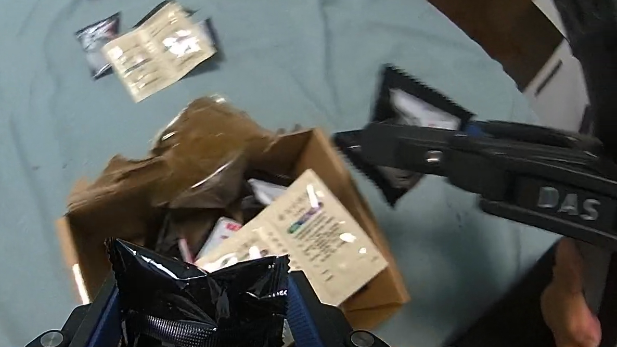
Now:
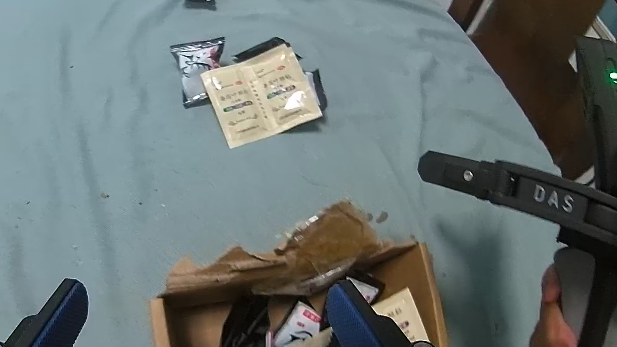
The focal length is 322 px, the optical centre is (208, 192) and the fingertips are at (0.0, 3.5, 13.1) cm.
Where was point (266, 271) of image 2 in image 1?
[148, 174]
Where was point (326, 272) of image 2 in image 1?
[216, 170]
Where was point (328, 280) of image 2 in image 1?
[222, 177]
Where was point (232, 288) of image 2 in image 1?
[128, 201]
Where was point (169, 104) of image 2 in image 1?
[81, 80]
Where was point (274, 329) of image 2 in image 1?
[194, 243]
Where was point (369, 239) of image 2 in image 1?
[250, 131]
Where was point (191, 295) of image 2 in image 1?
[92, 211]
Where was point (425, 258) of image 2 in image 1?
[324, 141]
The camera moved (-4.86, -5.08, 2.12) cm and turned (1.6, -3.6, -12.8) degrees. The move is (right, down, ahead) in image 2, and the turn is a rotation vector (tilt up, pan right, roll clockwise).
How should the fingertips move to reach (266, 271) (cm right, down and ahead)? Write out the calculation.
In image 1: (148, 174)
Lens distortion: small
Corrected for the turn = (148, 174) rotated by (-1.6, 3.6, 12.8) degrees = (173, 173)
Shift in y = 173 - 271 = -98 px
Pixels from centre = 173 - 192 = -19 px
Depth = (focal length · move down - pixels from centre · move ahead) / shift = (322 · (-5.08) - (-19) · 2.12) / (-98) = (-1635.76 - (-40.28)) / (-98) = -1595.48 / (-98) = 16.3 cm
Right of the camera ≈ 3.0 cm
Down from the camera ≈ 4.2 cm
Offset = (right, down, depth) - fingertips = (3.0, 4.2, 16.3) - (0.0, 3.5, 13.1) = (3.0, 0.7, 3.2) cm
Between the fingers? no
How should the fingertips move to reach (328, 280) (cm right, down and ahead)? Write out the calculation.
In image 1: (222, 177)
Lens distortion: too large to triangulate
Depth by eye ≈ 17.4 cm
Right of the camera ≈ 7.0 cm
Down from the camera ≈ 5.1 cm
Offset = (right, down, depth) - fingertips = (7.0, 5.1, 17.4) - (0.0, 3.5, 13.1) = (7.0, 1.6, 4.3) cm
Between the fingers? no
